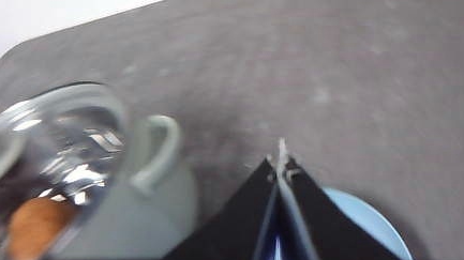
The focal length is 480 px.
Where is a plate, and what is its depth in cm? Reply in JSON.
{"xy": [384, 231], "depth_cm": 37.2}
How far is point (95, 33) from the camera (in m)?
0.93
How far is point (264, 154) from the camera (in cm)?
51.2
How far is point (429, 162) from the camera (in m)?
0.42
